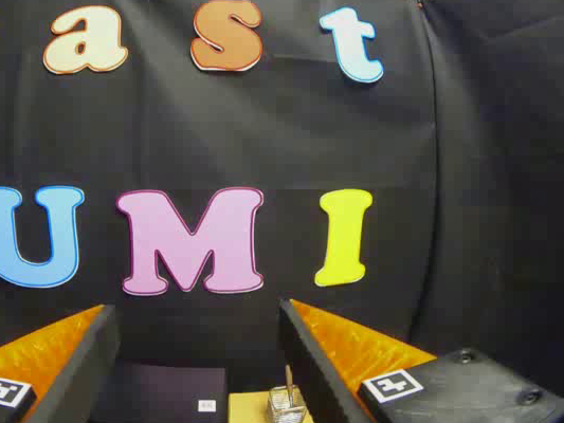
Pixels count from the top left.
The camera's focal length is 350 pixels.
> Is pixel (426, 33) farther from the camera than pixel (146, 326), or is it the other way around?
pixel (426, 33)
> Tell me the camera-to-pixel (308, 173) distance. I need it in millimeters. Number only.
910
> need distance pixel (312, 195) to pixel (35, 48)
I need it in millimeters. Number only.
890
